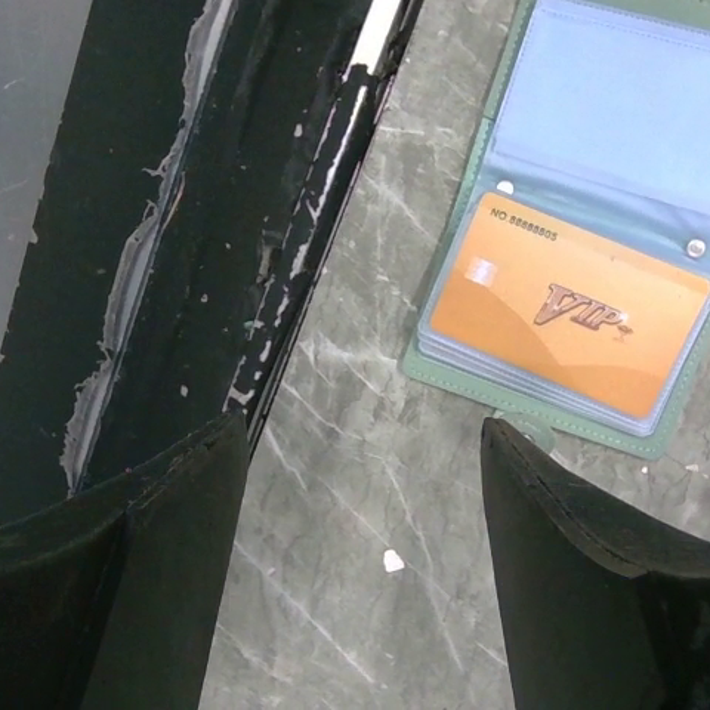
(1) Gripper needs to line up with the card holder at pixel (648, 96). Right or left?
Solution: right
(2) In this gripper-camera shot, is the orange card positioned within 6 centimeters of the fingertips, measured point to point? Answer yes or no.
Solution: No.
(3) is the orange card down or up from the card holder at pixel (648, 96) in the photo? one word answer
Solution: down
